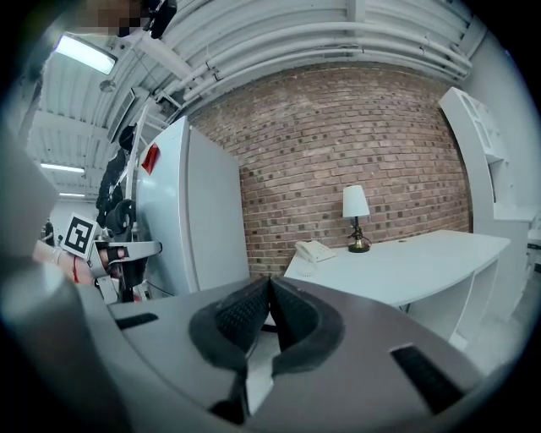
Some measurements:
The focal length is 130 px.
checking depth order, the point at (270, 254) or the point at (216, 120) nearer the camera?
The point at (270, 254)

Tell me the distance from the viewpoint to the point at (275, 234).
92.9 cm

Find the distance between the point at (215, 119) and the camera.
112.7 cm

From this vantage point, how far off is the point at (368, 144)?
71.4 cm

How far is the point at (281, 240) from where the picture was taken?
91.2 cm

Depth to the point at (241, 231), please.
89.4 cm

